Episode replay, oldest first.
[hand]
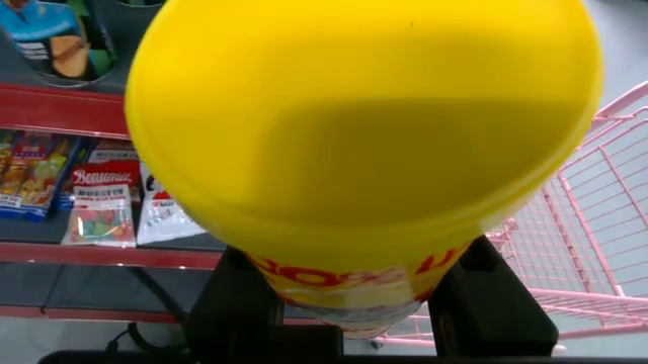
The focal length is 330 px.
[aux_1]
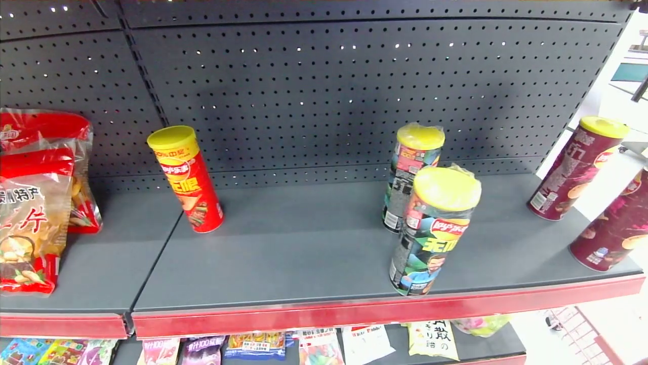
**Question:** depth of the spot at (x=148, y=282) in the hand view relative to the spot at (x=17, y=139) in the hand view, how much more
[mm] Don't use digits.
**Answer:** two hundred ninety-one millimetres

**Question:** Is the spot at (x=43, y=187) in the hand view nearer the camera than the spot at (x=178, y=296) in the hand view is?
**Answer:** yes

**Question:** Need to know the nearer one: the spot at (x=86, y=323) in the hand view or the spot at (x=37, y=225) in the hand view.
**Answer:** the spot at (x=37, y=225) in the hand view

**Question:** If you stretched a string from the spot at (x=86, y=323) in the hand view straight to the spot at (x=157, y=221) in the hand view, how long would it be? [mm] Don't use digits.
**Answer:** five hundred eighty-one millimetres

